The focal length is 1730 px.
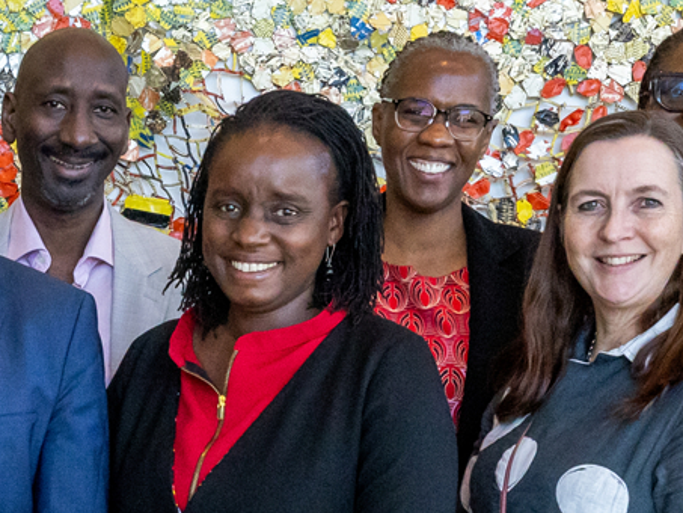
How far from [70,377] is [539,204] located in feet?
9.42

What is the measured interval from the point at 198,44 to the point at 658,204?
269cm

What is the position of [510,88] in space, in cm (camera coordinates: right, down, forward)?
(48, -50, 534)

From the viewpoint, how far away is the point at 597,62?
534 cm

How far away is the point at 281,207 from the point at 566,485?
579 millimetres

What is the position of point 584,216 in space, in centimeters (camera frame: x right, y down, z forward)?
(36, -6, 284)

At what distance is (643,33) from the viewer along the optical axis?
5303 mm

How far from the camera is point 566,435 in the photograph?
274 centimetres

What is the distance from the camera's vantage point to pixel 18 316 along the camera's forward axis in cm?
277

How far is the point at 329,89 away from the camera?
5.31 metres

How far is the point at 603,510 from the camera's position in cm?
262

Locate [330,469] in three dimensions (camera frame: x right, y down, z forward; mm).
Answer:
(-20, 311, 2586)

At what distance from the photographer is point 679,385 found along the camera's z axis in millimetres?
2710

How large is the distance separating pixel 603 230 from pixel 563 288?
0.51ft

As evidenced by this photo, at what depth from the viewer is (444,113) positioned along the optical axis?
3744 mm

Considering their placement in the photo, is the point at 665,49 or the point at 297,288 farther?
the point at 665,49

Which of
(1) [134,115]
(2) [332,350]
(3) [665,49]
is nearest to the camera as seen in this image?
(2) [332,350]

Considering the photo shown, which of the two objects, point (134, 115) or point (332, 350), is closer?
point (332, 350)

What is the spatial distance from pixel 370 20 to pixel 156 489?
2.84 metres

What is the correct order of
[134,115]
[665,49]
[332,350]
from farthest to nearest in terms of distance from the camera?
[134,115]
[665,49]
[332,350]

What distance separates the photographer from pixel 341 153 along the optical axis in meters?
2.82

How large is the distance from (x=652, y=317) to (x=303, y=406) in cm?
58
